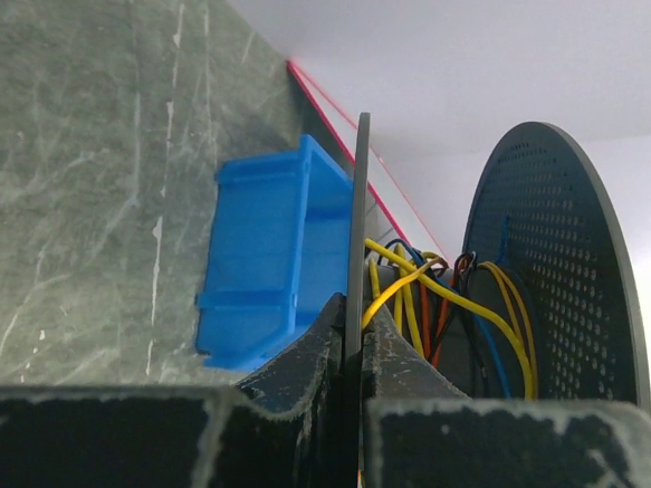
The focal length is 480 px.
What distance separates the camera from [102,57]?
16.44 inches

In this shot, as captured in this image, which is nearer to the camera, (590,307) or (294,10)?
(590,307)

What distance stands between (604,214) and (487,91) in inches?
28.11

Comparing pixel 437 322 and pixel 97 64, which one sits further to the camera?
pixel 97 64

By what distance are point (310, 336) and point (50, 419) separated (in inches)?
2.83

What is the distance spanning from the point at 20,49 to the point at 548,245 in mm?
379

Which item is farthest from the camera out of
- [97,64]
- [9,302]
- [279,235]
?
[279,235]

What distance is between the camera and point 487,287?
178 mm

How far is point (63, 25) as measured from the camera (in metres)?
0.388

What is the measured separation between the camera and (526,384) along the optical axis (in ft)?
0.468

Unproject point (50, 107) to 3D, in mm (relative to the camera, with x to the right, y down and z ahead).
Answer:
(-200, -100, 376)

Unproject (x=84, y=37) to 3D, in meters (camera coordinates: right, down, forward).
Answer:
(-0.189, -0.164, 0.403)

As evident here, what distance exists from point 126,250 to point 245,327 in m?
0.125

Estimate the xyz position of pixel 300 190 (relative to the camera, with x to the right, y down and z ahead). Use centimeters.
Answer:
(-2.3, -5.3, 48.5)

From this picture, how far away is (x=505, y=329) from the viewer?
6.10 inches

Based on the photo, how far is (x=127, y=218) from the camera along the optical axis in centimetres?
43.4

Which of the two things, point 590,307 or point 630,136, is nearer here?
point 590,307

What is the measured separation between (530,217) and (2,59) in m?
0.361

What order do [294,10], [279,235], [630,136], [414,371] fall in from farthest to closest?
1. [630,136]
2. [294,10]
3. [279,235]
4. [414,371]

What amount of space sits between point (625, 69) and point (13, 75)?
2.435 ft

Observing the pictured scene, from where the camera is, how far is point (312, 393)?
7.4 cm

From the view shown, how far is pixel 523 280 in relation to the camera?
15.8cm

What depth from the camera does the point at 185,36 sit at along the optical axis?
51.0 cm
